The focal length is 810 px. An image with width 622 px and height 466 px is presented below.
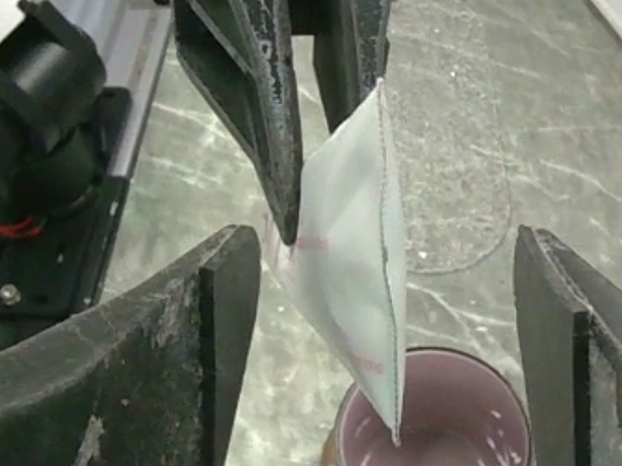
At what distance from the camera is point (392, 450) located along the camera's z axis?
0.445 metres

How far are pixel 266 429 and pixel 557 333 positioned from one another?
409 millimetres

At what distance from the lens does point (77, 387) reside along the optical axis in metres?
0.079

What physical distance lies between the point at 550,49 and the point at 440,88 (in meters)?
0.109

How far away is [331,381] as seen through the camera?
0.508 m

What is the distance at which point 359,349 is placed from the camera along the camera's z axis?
12.4 centimetres

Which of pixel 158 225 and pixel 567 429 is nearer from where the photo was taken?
pixel 567 429

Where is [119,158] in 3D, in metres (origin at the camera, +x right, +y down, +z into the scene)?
(-0.138, -0.056, 0.613)

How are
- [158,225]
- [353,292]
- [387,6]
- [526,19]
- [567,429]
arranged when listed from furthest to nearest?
1. [526,19]
2. [158,225]
3. [387,6]
4. [353,292]
5. [567,429]

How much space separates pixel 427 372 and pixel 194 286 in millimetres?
303

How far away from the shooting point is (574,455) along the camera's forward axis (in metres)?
0.093

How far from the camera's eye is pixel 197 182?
1.973 feet

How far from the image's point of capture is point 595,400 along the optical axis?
8.2cm

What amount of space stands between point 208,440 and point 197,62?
12.5 cm

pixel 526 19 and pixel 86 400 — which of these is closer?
pixel 86 400

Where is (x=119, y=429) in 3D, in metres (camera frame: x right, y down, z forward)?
(-0.018, 0.019, 0.085)

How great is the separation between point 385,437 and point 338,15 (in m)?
0.310

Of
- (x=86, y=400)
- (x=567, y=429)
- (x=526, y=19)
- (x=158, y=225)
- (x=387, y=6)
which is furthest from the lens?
(x=526, y=19)

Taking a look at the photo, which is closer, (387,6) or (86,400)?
(86,400)

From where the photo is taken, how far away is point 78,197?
572 millimetres

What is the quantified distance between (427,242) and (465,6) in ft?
0.850

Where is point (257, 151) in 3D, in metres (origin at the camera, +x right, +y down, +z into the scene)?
(-0.012, -0.020, 0.198)

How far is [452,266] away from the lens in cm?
54.7
